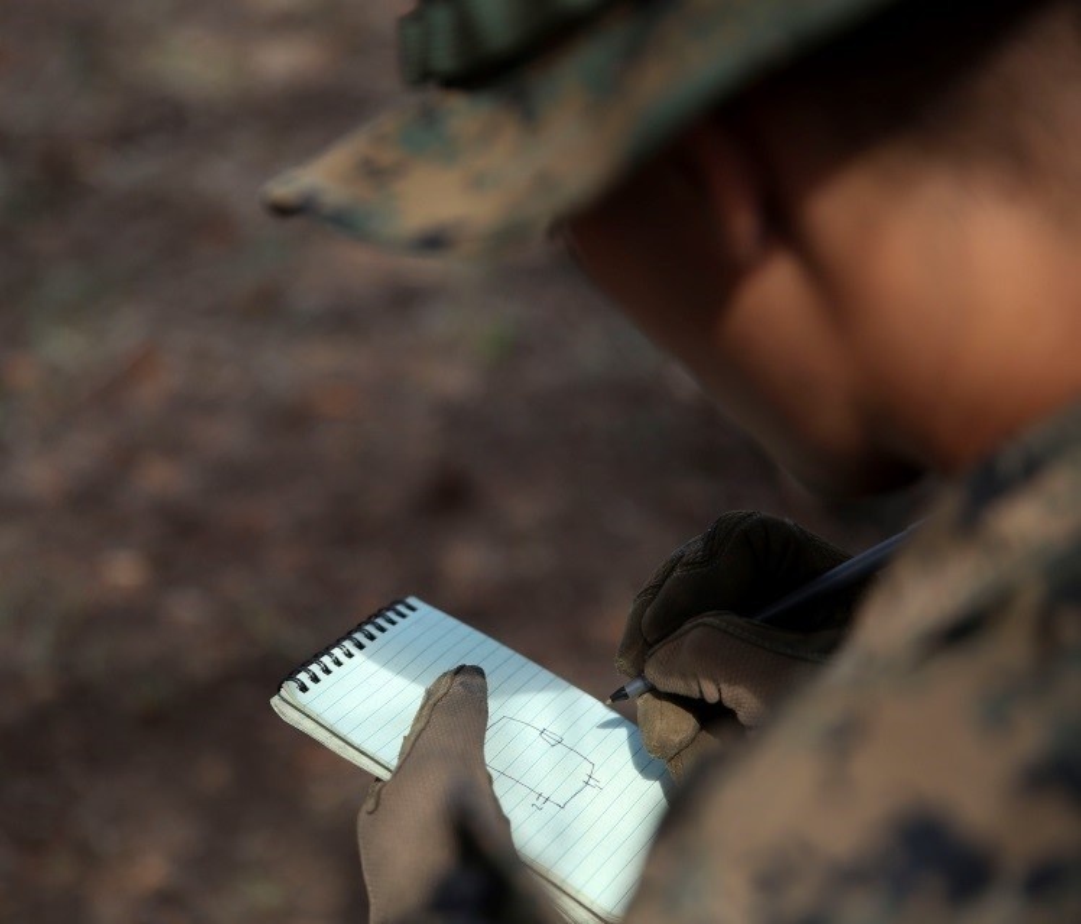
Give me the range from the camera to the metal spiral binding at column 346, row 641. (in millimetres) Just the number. 851
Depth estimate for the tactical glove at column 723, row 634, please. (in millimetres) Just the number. 776
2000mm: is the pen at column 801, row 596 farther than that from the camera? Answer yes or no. no
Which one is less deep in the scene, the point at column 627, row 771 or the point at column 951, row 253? point at column 951, row 253
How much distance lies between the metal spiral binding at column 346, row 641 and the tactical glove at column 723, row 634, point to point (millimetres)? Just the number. 165
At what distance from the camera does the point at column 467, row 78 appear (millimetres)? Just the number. 618
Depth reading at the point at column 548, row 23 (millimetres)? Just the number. 596
